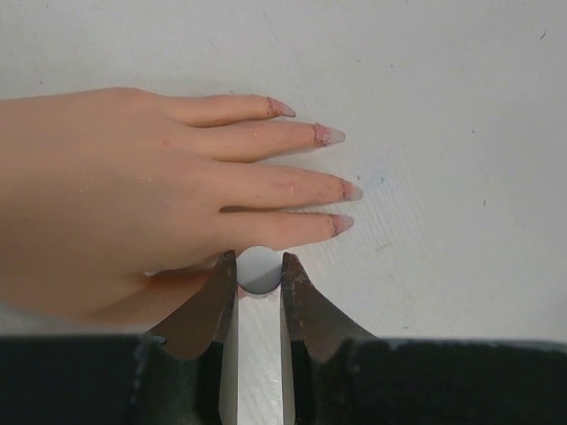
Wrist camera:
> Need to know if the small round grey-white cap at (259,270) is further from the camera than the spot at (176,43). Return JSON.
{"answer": false}
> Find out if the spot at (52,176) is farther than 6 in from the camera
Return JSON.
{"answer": false}
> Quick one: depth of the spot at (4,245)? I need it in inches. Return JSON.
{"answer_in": 5}
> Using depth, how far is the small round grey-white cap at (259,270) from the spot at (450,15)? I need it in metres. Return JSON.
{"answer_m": 0.24}
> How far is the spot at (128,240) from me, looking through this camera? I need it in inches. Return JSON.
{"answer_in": 5}
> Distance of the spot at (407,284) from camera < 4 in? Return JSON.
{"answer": false}
